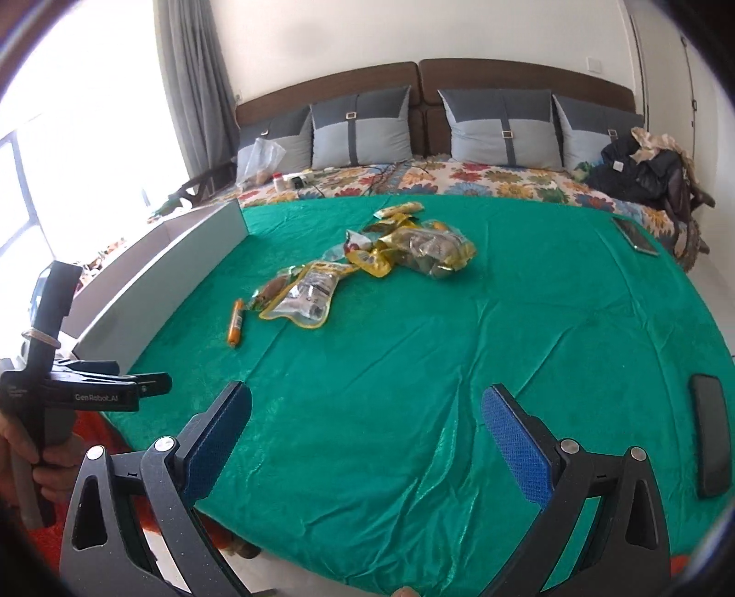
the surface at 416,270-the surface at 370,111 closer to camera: surface at 416,270
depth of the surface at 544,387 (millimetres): 208
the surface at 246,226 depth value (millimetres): 598
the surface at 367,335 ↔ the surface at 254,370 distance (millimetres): 128
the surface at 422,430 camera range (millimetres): 205
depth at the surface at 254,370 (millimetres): 282
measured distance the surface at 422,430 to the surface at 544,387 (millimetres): 117
